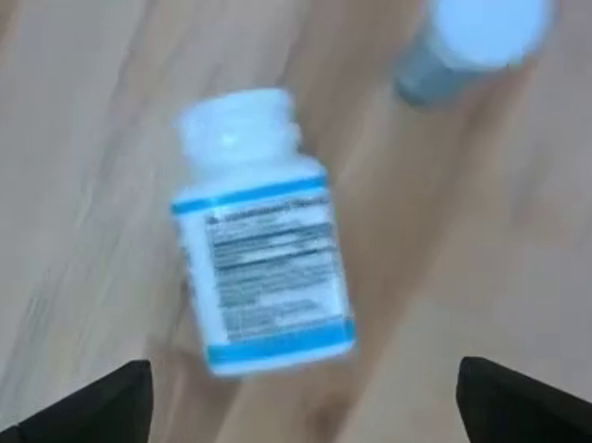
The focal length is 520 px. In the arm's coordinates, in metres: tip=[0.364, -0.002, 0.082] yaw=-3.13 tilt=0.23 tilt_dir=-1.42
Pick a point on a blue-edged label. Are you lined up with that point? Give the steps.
Blue-edged label: pixel (261, 274)
Spot straight below the gripper: (296, 336)
Error right in the picture ~ -0.011 m
Error up in the picture ~ 0.019 m
Picture right, in the arm's axes = (cos(yaw), sin(yaw)) = (cos(-3.13), sin(-3.13)) = (-1.000, -0.012)
Picture up, in the arm's axes = (-sin(yaw), cos(yaw)) = (0.012, -1.000)
Move = error right * picture right + error up * picture up = -0.011 * (-1.000, -0.012) + 0.019 * (0.012, -1.000) = (0.011, -0.019) m
Goal = tip + move = (0.364, -0.002) + (0.011, -0.019) = (0.375, -0.021) m
Length of the move = sqrt(0.011**2 + (-0.019)**2) = 0.022 m
Lined up (within 0.02 m)? 0.022 >= 0.02, so no
